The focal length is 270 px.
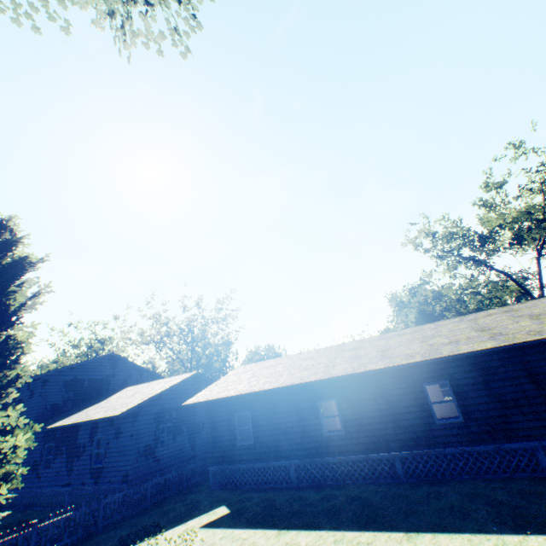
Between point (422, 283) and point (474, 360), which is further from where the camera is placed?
point (422, 283)

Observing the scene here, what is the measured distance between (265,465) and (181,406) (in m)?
7.92

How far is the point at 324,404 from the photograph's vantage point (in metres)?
23.0

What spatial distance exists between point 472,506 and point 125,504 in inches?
617

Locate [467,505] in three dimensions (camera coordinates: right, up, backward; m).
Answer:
(6.19, -7.38, -8.66)

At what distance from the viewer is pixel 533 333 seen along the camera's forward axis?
1061 cm

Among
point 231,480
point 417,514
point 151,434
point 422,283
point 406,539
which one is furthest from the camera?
point 422,283

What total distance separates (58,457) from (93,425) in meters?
3.48

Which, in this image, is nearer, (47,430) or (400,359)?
(400,359)

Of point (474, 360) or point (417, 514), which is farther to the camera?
point (474, 360)

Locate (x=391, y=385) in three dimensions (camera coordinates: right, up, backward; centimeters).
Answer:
(551, -523, -1273)

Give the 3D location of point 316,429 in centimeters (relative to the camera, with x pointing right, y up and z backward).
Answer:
(218, -776, -1353)

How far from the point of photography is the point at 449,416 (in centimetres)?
1911

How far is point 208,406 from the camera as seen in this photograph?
1661cm

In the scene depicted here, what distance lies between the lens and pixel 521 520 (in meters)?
7.37

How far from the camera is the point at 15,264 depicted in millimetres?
14828

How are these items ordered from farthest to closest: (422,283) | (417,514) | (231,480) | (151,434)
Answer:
(422,283) > (151,434) > (231,480) > (417,514)

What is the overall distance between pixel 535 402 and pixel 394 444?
5568 mm

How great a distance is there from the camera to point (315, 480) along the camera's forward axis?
42.5 ft

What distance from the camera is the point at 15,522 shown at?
15031mm

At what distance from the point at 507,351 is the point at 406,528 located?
7.87m

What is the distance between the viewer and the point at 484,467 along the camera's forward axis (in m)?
10.6

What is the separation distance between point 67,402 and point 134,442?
10.7 metres
